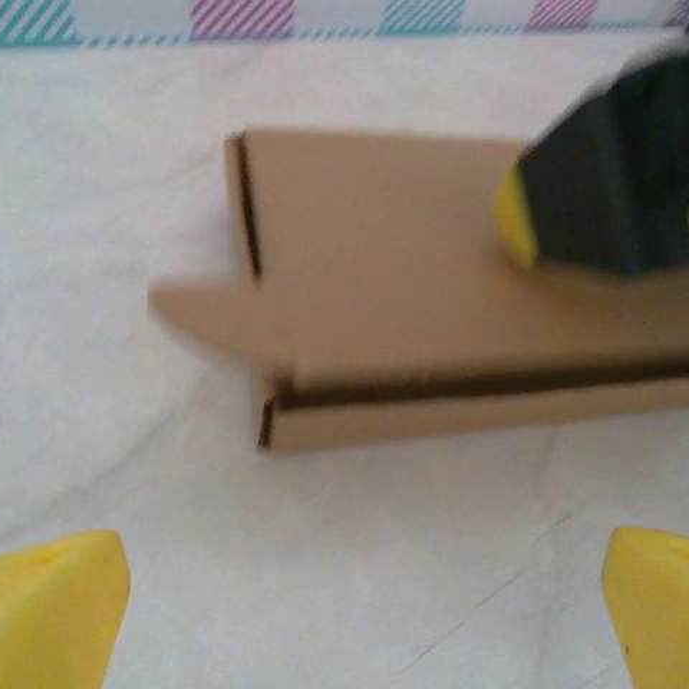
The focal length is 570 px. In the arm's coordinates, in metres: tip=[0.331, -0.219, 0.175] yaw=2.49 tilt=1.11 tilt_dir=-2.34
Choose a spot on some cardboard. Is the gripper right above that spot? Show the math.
Cardboard: pixel (385, 319)
Going straight down, the gripper lands at: (277, 676)
Error right in the picture ≈ 0.021 m
Error up in the picture ≈ 0.099 m
Picture right, in the arm's axes = (cos(yaw), sin(yaw)) = (cos(2.49), sin(2.49)) = (-0.795, 0.606)
Picture up, in the arm's axes = (-sin(yaw), cos(yaw)) = (-0.606, -0.795)
Move = error right × picture right + error up × picture up = 0.021 × (-0.795, 0.606) + 0.099 × (-0.606, -0.795) = (-0.077, -0.066) m
Target = tip + move = (0.331, -0.219) + (-0.077, -0.066) = (0.254, -0.285) m
Distance to move = √((-0.077)² + (-0.066)²) = 0.101 m
Lined up (within 0.02 m)? 0.101 ≥ 0.02, so no
